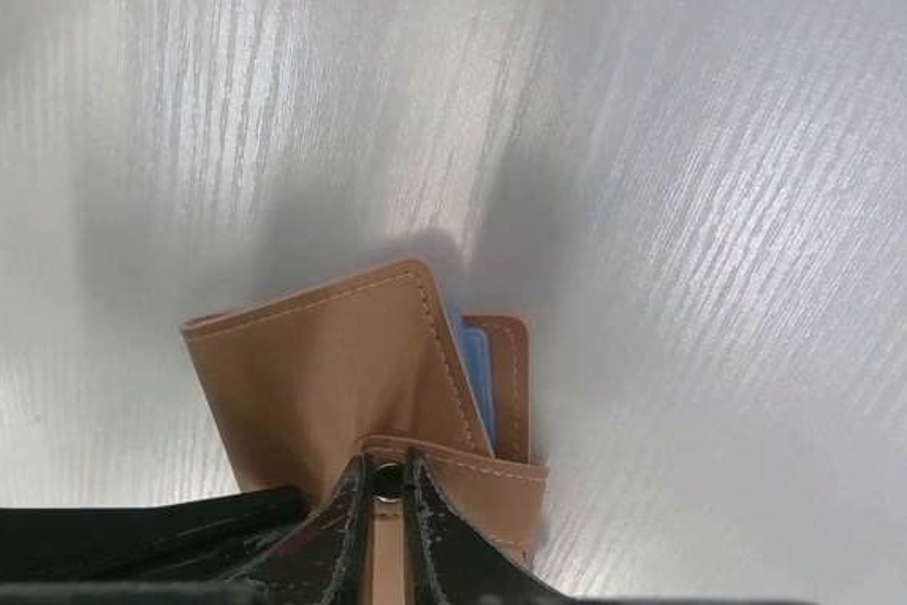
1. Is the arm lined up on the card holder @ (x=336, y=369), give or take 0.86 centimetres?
no
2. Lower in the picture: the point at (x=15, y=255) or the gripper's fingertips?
the gripper's fingertips
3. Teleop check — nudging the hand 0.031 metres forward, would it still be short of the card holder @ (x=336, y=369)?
no
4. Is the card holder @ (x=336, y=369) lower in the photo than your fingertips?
no
